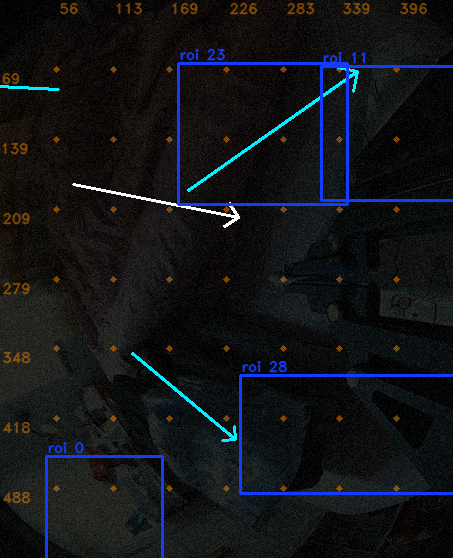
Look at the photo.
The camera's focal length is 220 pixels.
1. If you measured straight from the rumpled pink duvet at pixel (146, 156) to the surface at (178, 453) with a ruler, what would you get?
Approximately 34.7 cm
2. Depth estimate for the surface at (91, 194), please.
Approximately 29.8 cm
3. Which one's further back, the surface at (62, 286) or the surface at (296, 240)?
The surface at (62, 286)
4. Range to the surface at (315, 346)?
Approximately 22.3 cm
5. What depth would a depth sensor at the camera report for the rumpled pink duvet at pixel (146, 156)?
Approximately 20.4 cm
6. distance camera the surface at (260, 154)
Approximately 21.5 cm
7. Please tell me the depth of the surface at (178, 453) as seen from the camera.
Approximately 17.9 cm
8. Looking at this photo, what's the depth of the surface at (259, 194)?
Approximately 23.2 cm
